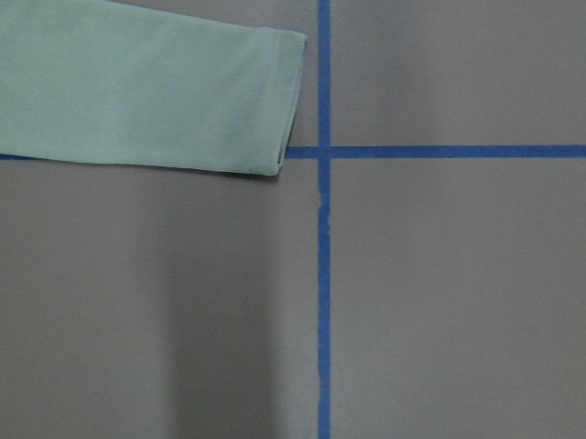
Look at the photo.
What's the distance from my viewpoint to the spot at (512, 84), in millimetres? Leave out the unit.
333
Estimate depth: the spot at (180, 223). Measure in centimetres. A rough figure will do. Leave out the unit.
36
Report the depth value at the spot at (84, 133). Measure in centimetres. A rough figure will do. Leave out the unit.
36
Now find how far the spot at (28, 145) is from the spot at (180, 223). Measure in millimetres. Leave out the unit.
150
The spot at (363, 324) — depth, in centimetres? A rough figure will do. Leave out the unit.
34
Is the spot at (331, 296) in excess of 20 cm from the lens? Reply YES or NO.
YES
